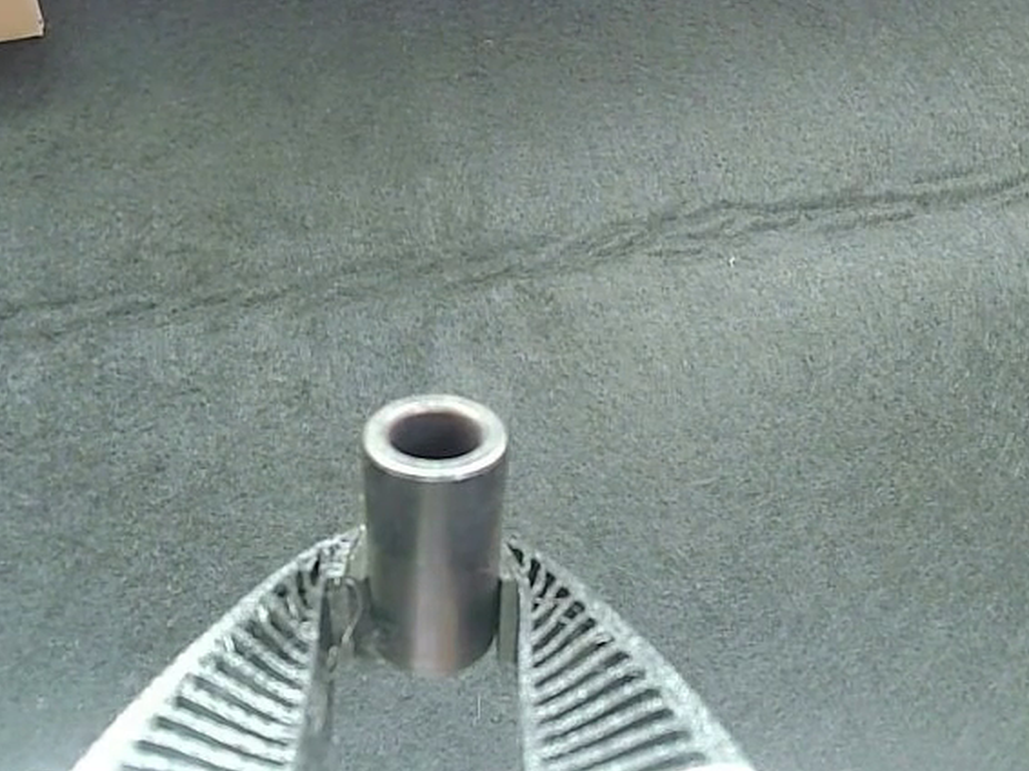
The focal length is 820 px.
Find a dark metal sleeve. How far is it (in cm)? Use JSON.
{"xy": [435, 506], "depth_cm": 10.1}
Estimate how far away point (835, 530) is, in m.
0.228
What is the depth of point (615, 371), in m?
0.243
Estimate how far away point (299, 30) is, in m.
0.281
